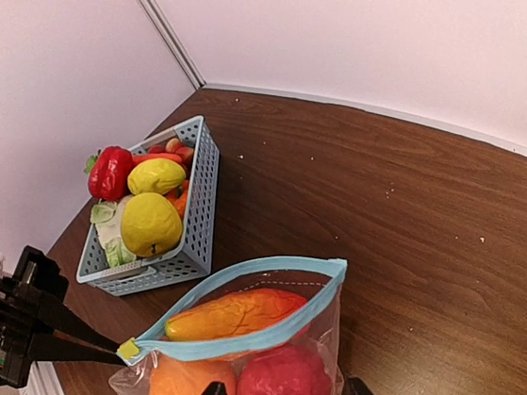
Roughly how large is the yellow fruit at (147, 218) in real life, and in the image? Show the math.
True size ~ 7.3 cm
Edges: (139, 195), (160, 253)
Apparent size = sqrt((160 - 139)**2 + (253 - 195)**2) = 62 px
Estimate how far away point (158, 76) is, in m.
0.781
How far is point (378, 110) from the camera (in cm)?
51.1
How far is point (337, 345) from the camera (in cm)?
31.0
